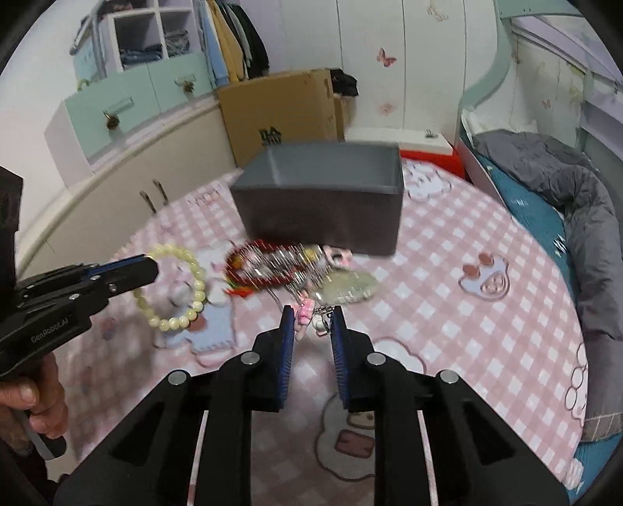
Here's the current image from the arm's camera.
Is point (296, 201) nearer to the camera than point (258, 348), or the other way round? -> Point (258, 348)
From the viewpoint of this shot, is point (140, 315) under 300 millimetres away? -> Yep
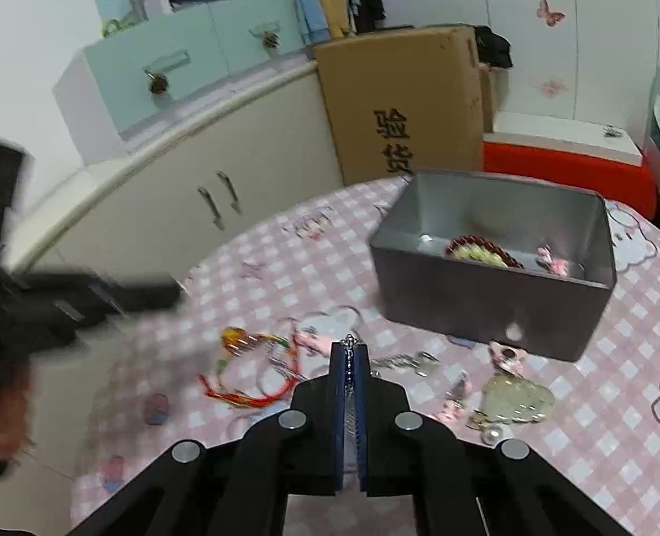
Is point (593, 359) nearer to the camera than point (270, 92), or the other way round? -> Point (593, 359)
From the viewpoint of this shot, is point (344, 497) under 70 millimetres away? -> Nope
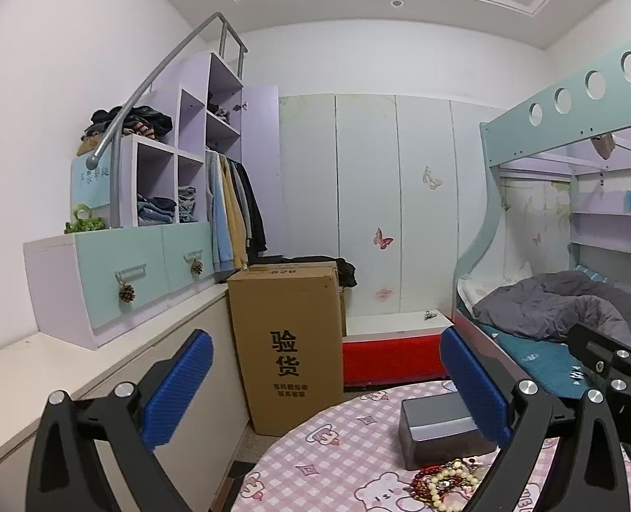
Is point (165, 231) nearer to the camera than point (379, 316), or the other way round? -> Point (165, 231)
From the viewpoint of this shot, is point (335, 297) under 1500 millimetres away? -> Yep
